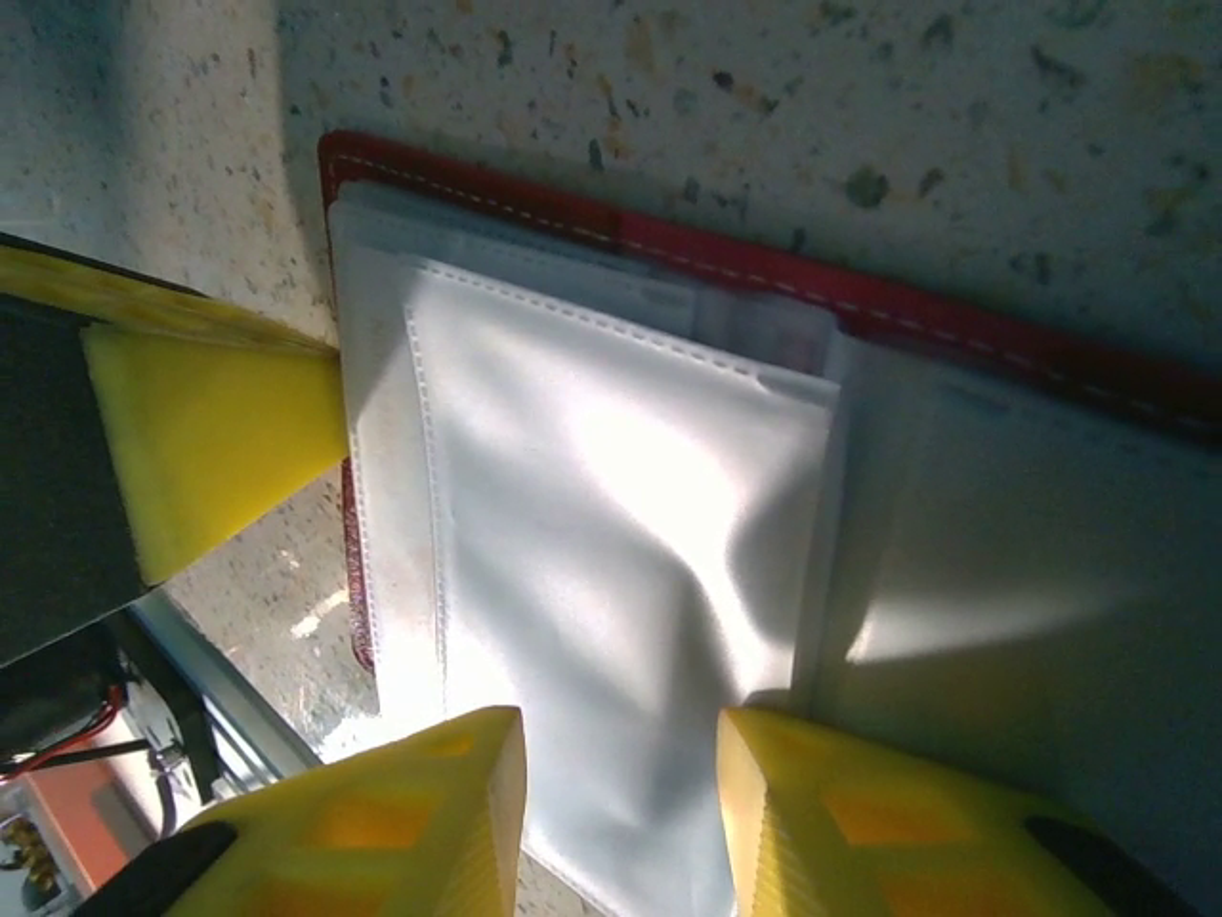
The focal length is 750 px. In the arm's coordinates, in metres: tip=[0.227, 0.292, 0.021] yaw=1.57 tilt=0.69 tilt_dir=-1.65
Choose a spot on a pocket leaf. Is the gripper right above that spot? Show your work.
Pocket leaf: pixel (611, 535)
Where the gripper would land: (665, 707)
Offset right in the picture ≈ -0.008 m
Offset up in the picture ≈ 0.023 m
Picture right, in the arm's axes = (cos(yaw), sin(yaw)) = (cos(1.57), sin(1.57)) = (0.001, 1.000)
Picture up, in the arm's axes = (-sin(yaw), cos(yaw)) = (-1.000, 0.001)
Move = offset right * picture right + offset up * picture up = -0.008 * (0.001, 1.000) + 0.023 * (-1.000, 0.001) = (-0.023, -0.008) m
Target = tip + move = (0.227, 0.292) + (-0.023, -0.008) = (0.204, 0.284) m
Length of the move = sqrt((-0.023)^2 + (-0.008)^2) = 0.024 m
Lined up (within 0.02 m)? 0.024 >= 0.02, so no
